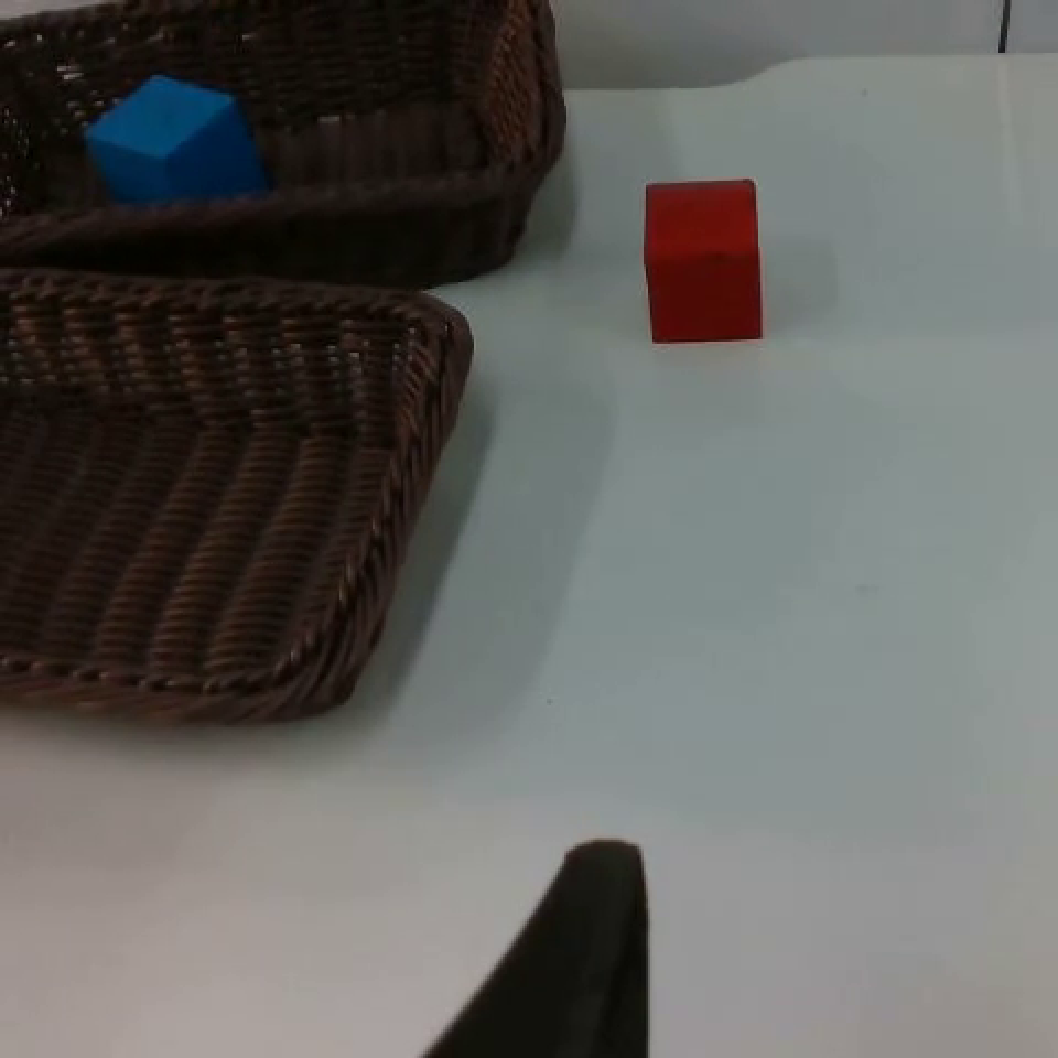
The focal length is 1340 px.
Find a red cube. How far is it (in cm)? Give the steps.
Position in the image: (702, 263)
Opposite edges: (699, 182), (706, 341)
Size in pixels = sqrt((706 - 699)**2 + (341 - 182)**2) = 159 px
Actual size ~ 6.7 cm
Depth = focal length * actual size / size in pixels = 1340 * 6.7 / 159 = 56.5 cm
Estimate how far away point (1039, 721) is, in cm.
45.7
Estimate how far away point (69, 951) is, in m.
0.425
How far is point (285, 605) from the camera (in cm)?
49.1
